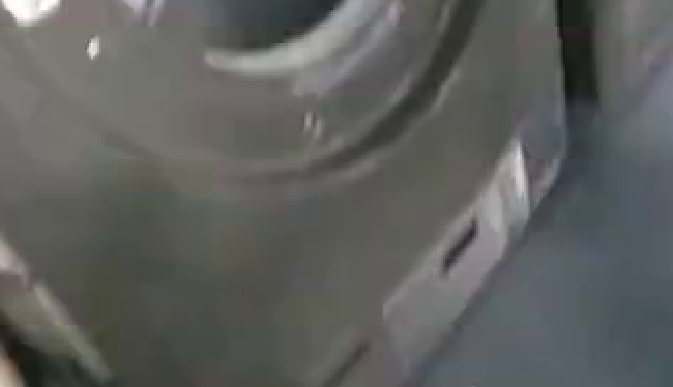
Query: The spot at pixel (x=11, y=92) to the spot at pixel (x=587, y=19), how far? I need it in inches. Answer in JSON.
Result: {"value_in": 29.6}
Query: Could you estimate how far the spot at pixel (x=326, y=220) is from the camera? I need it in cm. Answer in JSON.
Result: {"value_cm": 56.8}
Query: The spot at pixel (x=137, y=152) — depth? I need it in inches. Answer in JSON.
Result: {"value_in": 17.9}
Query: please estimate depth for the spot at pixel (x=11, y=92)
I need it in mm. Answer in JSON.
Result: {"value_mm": 396}
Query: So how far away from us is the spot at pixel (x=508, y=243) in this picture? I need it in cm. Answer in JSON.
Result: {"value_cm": 80.1}
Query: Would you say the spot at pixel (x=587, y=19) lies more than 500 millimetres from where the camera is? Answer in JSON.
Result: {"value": true}
